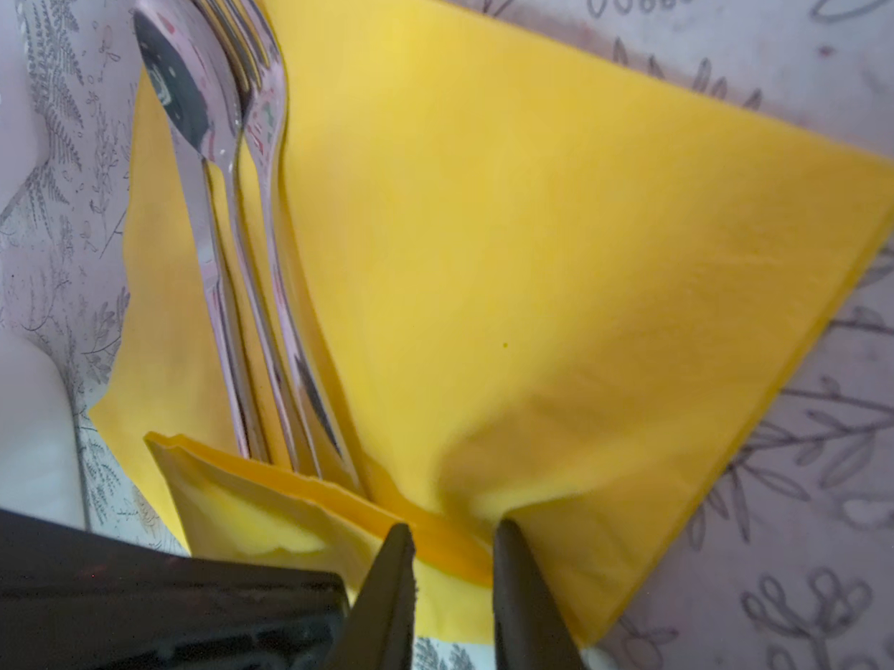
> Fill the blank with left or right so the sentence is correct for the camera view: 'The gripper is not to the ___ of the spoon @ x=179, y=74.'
left
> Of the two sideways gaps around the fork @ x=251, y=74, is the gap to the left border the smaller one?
yes
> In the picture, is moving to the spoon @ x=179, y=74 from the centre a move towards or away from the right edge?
away from
